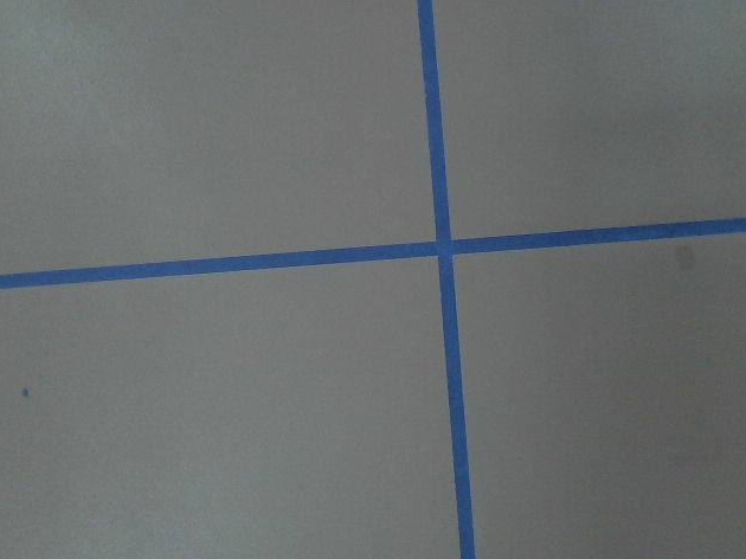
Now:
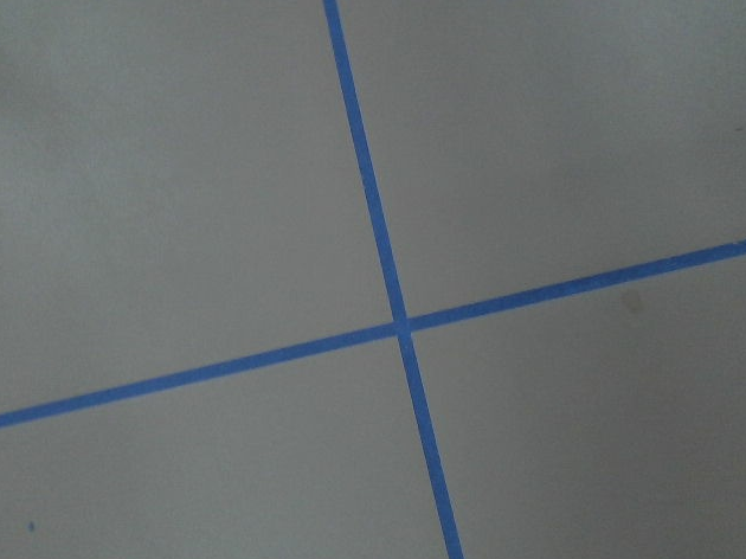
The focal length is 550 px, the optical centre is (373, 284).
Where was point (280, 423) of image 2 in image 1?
[302, 326]
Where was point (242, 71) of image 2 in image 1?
out of view
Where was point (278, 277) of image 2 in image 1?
[322, 174]
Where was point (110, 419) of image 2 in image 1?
[122, 297]
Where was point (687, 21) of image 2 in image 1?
out of view
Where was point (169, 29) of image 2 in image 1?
out of view
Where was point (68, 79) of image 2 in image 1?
out of view
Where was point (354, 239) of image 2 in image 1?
[409, 147]
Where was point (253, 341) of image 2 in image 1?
[286, 238]
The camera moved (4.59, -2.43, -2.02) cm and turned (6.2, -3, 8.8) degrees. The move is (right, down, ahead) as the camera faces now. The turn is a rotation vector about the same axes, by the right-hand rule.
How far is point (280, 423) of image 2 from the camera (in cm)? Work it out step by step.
In image 1: (302, 326)
Lens distortion: small
Without the rotation = (302, 326) rotated by (-6.2, 3, -8.8) degrees = (342, 394)
Shift in x = 342 - 280 = 62 px
Pixels from centre = 342 - 373 = -31 px
Depth = (focal length · move right - pixels from centre · move ahead) / shift = (550 · 4.59 - (-31) · (-2.02)) / 62 = (2524.5 - 62.62) / 62 = 2461.88 / 62 = 39.7 cm
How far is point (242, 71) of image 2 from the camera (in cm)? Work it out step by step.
In image 1: out of view, so can't triangulate
Depth ≈ 41.7 cm
